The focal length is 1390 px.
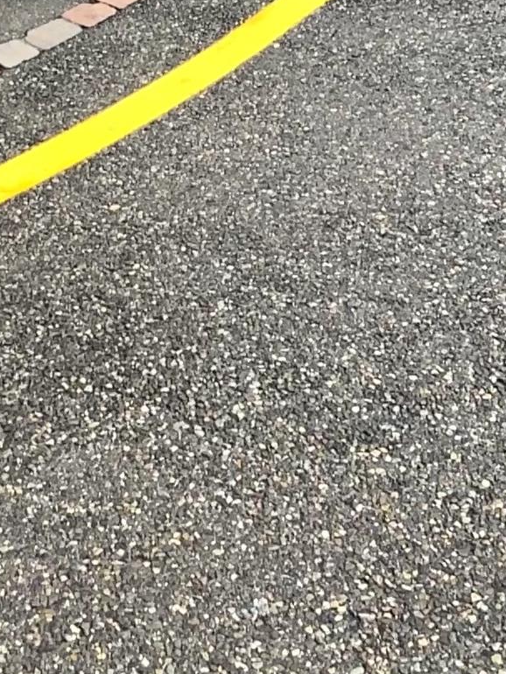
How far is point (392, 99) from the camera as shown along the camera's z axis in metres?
3.75

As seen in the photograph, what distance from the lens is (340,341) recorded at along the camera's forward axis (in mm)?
2758

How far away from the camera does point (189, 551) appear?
2.25 m

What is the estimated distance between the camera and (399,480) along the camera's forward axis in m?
2.39

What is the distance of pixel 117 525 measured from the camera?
230 cm

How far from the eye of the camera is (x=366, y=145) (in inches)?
138

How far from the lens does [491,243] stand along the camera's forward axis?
307 cm

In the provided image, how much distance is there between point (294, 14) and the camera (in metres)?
4.27

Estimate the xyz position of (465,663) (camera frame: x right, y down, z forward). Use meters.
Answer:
(0.30, 0.45, 2.04)

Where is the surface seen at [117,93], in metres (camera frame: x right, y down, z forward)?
(-0.38, -0.68, 3.83)

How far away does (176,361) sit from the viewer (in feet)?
8.91
